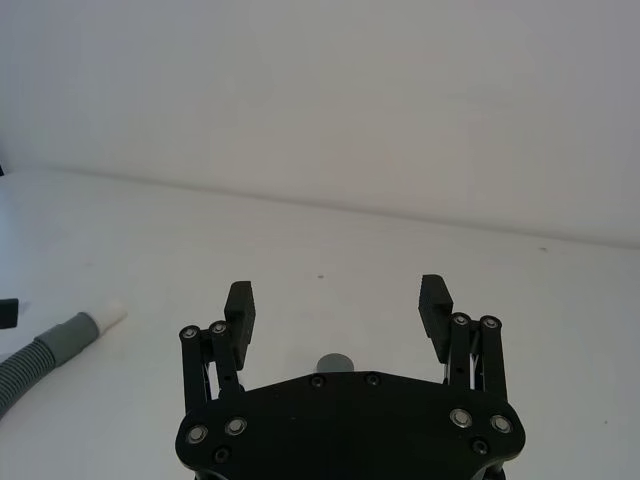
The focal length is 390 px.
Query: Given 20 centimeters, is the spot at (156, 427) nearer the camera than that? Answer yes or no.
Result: no
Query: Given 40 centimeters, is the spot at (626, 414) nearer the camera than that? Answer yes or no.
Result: yes
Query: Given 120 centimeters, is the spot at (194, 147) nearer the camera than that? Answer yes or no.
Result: yes
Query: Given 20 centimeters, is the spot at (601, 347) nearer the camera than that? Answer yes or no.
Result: no
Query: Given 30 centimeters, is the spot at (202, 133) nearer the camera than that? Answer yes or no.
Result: no
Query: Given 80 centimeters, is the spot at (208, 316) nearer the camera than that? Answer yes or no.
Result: yes
